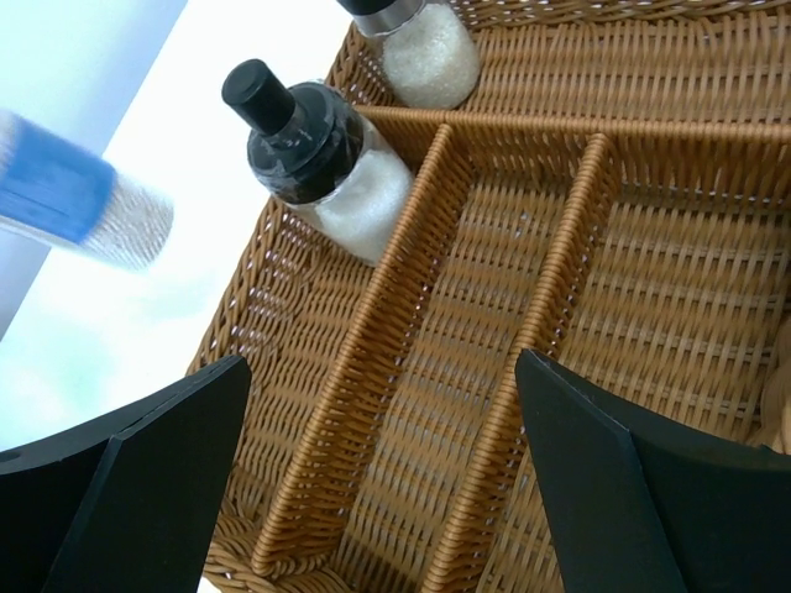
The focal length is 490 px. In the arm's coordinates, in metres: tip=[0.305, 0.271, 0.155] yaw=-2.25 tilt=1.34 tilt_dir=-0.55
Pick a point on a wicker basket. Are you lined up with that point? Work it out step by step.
Wicker basket: at (597, 231)
Spot straight below the gripper: (504, 428)
Error right in the image ≈ 0.064 m
Error up in the image ≈ 0.090 m
Image right, in the arm's axes = (cos(yaw), sin(yaw)) = (cos(-2.25), sin(-2.25)) = (-0.628, -0.778)
Image up, in the arm's axes = (-sin(yaw), cos(yaw)) = (0.778, -0.628)
Move = error right × image right + error up × image up = 0.064 × (-0.628, -0.778) + 0.090 × (0.778, -0.628) = (0.030, -0.106) m
Goal = tip + move = (0.305, 0.271) + (0.030, -0.106) = (0.335, 0.165) m
Distance to move = √(0.030² + (-0.106)²) = 0.110 m
Lined up (within 0.02 m)? 0.110 ≥ 0.02, so no
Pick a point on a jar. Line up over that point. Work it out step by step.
Jar: at (317, 153)
Spot straight below the gripper: (504, 428)
Error right in the image ≈ -0.043 m
Error up in the image ≈ 0.112 m
Image right, in the arm's axes = (cos(yaw), sin(yaw)) = (cos(-2.25), sin(-2.25)) = (-0.628, -0.778)
Image up, in the arm's axes = (-sin(yaw), cos(yaw)) = (0.778, -0.628)
Move = error right × image right + error up × image up = -0.043 × (-0.628, -0.778) + 0.112 × (0.778, -0.628) = (0.114, -0.037) m
Goal = tip + move = (0.305, 0.271) + (0.114, -0.037) = (0.419, 0.234) m
Distance to move = √(0.114² + (-0.037)²) = 0.120 m
Lined up before moving (within 0.02 m)? 0.120 ≥ 0.02, so no
